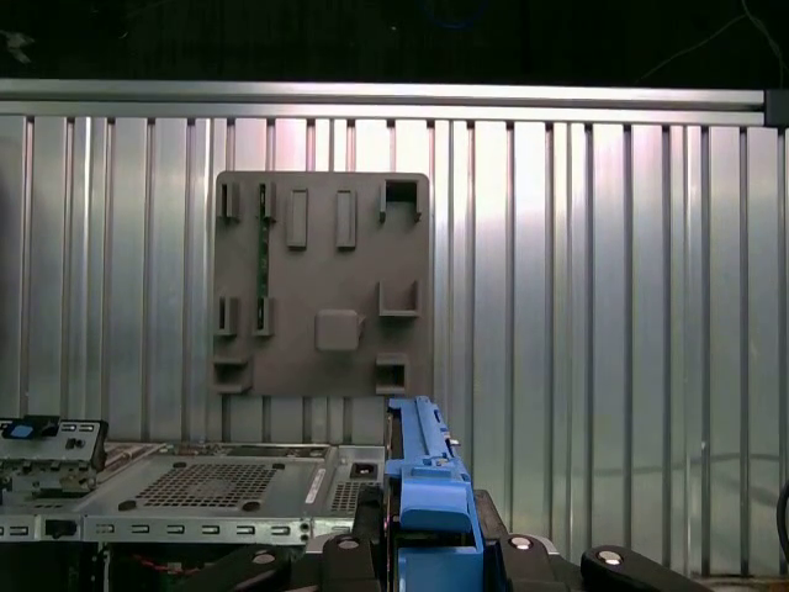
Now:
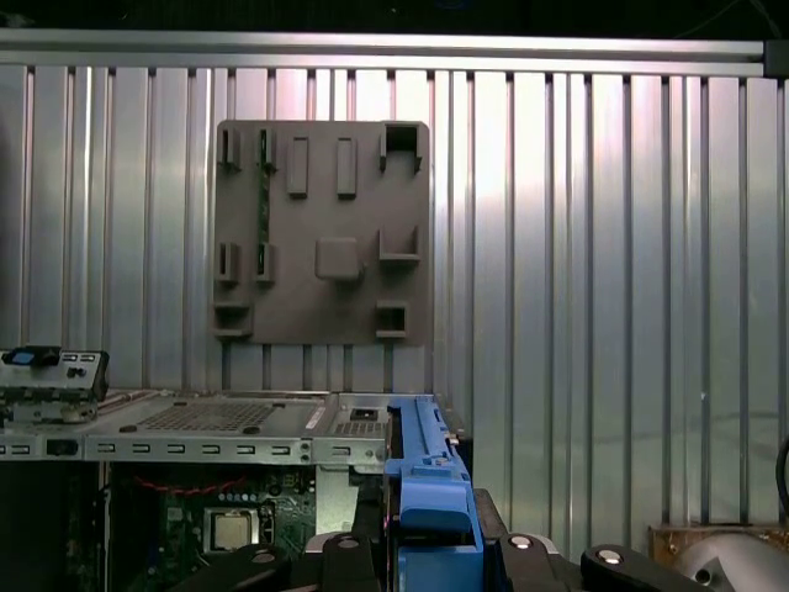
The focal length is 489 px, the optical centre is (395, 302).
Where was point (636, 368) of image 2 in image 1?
[636, 417]
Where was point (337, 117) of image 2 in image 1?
[336, 166]
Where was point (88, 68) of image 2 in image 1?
[87, 118]
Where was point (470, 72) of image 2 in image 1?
[470, 121]
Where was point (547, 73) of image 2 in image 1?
[548, 122]
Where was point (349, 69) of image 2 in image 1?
[349, 119]
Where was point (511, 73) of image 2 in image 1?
[511, 122]
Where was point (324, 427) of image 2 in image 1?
[324, 493]
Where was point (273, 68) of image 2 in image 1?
[272, 118]
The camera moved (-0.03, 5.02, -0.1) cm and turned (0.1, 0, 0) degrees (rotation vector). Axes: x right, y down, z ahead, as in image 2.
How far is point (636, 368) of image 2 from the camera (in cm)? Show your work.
Match in image 1: (636, 417)
Lens distortion: small
With the camera's turn undone = (636, 417) rotated by (-0.1, 0, 0) degrees = (636, 418)
Shift in y = 418 - 368 = 50 px
Pixels from centre = 418 - 302 = 116 px
Depth = (focal length × move down - pixels from centre × move ahead) / shift = (489 × 5.02 - 116 × (-0.1)) / 50 = (2454.78 - (-11.6)) / 50 = 2466.38 / 50 = 49.3 cm
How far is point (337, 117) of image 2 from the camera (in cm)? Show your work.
Match in image 1: (336, 166)
Lens distortion: small
With the camera's turn undone = (336, 166) rotated by (-0.1, 0, 0) degrees = (336, 167)
Shift in y = 167 - 117 = 50 px
Pixels from centre = 167 - 302 = -135 px
Depth = (focal length × move down - pixels from centre × move ahead) / shift = (489 × 5.02 - (-135) × (-0.1)) / 50 = (2454.78 - 13.5) / 50 = 2441.28 / 50 = 48.8 cm
